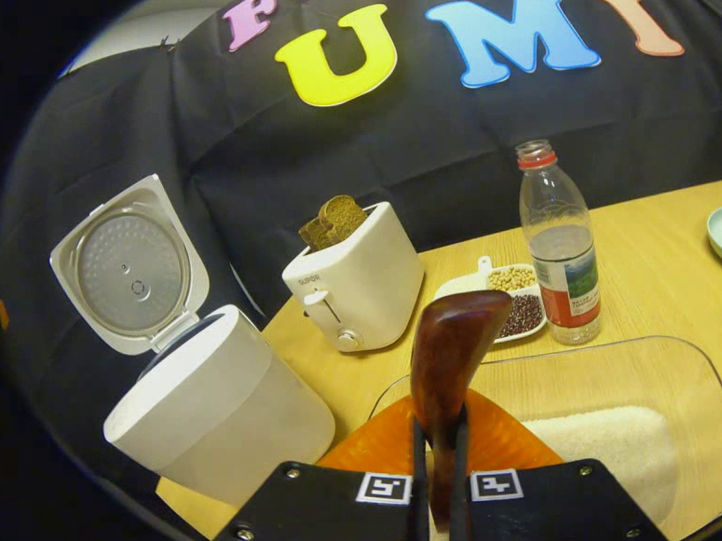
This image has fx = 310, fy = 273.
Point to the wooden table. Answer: 659,299
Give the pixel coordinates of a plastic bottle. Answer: 561,248
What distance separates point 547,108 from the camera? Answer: 47 centimeters
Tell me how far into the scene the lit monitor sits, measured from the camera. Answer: not found
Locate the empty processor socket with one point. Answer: not visible
